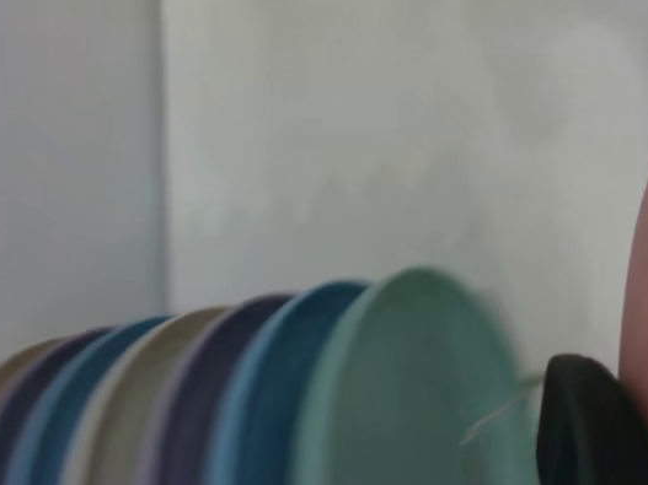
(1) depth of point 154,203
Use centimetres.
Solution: 52.2
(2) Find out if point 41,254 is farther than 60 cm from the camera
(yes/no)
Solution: No
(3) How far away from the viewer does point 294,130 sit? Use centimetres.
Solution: 50.4
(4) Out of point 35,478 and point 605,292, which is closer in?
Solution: point 35,478
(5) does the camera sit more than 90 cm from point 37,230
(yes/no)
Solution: No
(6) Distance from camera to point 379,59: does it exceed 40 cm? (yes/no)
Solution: Yes
